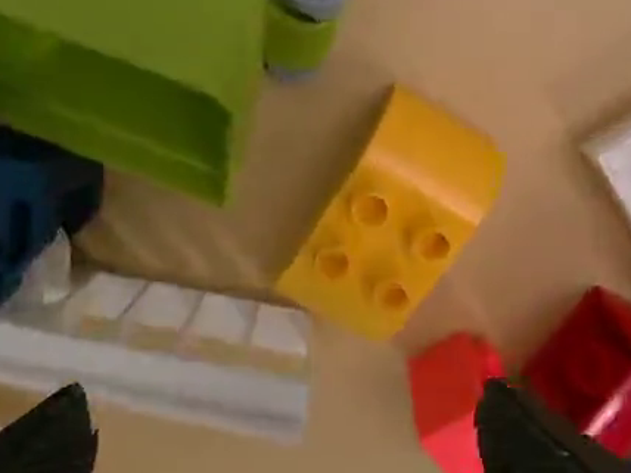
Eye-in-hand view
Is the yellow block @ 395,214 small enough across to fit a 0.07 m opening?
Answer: yes
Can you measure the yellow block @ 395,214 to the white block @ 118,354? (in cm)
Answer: 7.1 cm
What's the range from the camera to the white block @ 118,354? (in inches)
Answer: 5.2 in
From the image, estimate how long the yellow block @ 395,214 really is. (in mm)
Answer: 58 mm
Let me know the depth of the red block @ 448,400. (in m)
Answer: 0.146 m
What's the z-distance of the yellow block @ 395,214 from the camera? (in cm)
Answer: 13.1 cm
